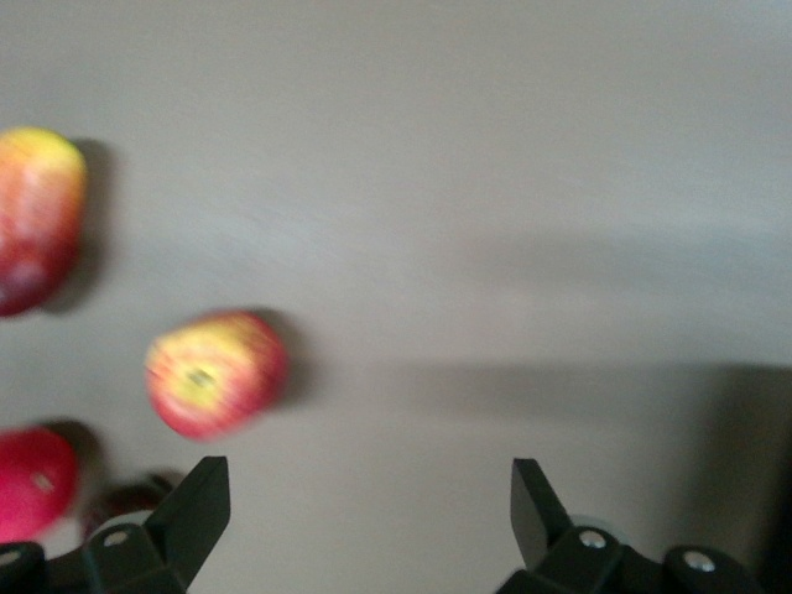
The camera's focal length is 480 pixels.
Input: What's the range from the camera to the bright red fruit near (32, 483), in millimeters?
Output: 287 mm
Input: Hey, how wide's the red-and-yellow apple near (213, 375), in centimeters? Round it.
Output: 8 cm
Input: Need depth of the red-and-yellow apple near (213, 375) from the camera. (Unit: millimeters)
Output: 252 mm
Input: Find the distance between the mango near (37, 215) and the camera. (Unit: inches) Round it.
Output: 11 in
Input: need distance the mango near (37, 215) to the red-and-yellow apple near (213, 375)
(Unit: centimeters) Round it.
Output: 14 cm
